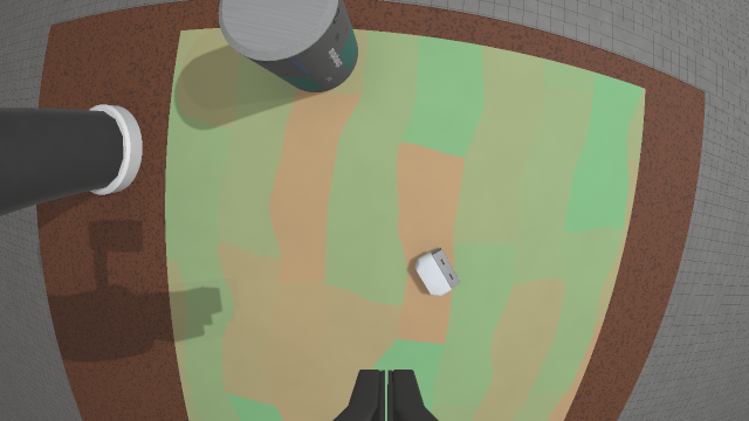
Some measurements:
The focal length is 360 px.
[request] Along the gripper's pointing direction, would the plug at pixel (437, 273) lie beyond a 9 centimeters advance? Yes or no?
[reply] yes
[request] Compute the distance from the fingertips to the can at pixel (294, 39).
[reply] 16.0 centimeters
[request] Current distance from fingertips to the point at (171, 88)?
[reply] 31.5 centimeters
[request] distance gripper fingertips→the point at (149, 243)?
[reply] 30.9 centimeters
